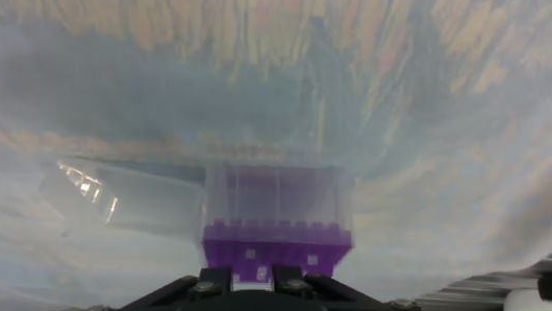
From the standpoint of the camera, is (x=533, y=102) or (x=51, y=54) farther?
(x=533, y=102)

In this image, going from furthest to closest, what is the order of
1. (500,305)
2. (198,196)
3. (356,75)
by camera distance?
(500,305), (198,196), (356,75)

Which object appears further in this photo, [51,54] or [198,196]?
[198,196]

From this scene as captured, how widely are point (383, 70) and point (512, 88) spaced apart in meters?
0.054

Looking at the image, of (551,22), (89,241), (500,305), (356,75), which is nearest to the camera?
(551,22)

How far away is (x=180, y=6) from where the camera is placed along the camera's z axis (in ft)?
0.495

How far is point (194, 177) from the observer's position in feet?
0.926

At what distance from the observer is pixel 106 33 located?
0.164 metres

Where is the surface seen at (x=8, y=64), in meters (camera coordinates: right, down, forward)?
(-0.104, -0.036, 0.180)

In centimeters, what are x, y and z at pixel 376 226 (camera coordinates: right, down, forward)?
(7.8, 5.5, 37.0)

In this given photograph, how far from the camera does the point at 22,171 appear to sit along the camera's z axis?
277 millimetres

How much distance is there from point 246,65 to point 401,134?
0.090 meters

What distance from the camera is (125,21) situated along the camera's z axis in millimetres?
158

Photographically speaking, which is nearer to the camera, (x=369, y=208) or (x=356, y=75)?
(x=356, y=75)

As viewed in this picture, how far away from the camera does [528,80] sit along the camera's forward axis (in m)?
0.186

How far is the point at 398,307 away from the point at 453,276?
0.454 m

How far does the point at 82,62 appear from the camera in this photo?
179 mm

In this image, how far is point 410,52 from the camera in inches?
6.75

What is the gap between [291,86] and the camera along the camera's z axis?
0.191 metres

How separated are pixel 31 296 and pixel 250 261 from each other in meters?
0.586

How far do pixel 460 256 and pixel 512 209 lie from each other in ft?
0.460

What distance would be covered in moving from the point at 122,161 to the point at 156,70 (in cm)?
9.5

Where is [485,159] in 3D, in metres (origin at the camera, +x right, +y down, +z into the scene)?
(0.110, 0.002, 0.253)
